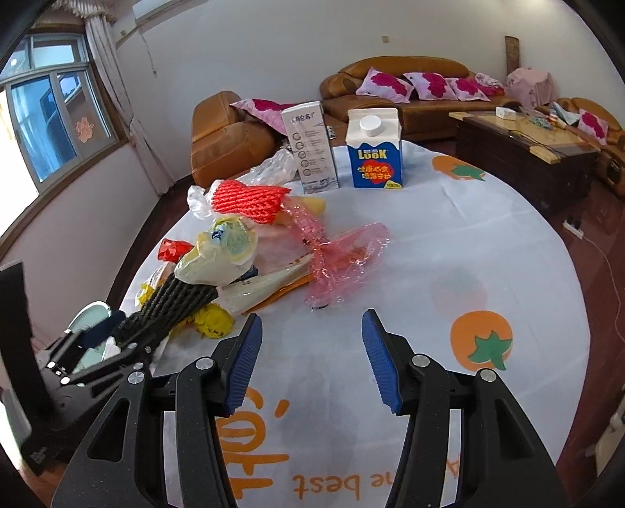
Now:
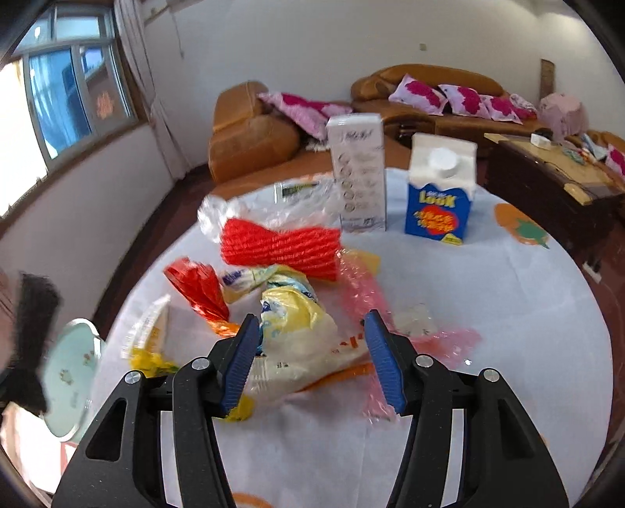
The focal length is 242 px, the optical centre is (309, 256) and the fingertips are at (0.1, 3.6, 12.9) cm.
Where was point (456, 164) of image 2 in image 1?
[381, 124]
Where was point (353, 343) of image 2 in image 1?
[297, 262]
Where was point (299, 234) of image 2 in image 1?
[254, 189]
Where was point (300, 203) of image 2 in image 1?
[265, 170]
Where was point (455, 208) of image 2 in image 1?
[387, 159]
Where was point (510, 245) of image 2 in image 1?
[445, 182]
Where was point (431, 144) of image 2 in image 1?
[363, 115]
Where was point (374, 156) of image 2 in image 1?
[318, 131]
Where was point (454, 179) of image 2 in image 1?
[382, 136]
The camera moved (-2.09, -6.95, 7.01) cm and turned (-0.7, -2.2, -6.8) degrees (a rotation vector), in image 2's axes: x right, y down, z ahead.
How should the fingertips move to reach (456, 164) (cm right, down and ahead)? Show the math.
In image 1: (381, 124)
Lens distortion: too large to triangulate
Depth ≈ 19.0 cm
Right of the camera ≈ 14.3 cm
Down from the camera ≈ -8.9 cm
Offset = (right, down, depth) − fingertips = (14.3, -8.9, 19.0) − (0.1, 3.6, 12.9) = (14.2, -12.5, 6.1) cm
Would closing now pinch that exact spot? no
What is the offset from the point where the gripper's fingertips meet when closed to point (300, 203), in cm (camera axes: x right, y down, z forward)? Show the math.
In image 1: (265, 170)
Lens distortion: too large to triangulate
Depth ≈ 23.4 cm
Right of the camera = (x − centre x) × depth / focal length = (300 − 309) × 23.4 / 242 = -0.9 cm
Down from the camera = (y − centre y) × depth / focal length = (203 − 256) × 23.4 / 242 = -5.1 cm
Offset = (right, down, depth) − fingertips = (-0.9, -5.1, 23.4) − (0.1, 3.6, 12.9) = (-1.0, -8.7, 10.5) cm
Would closing now pinch that exact spot? no
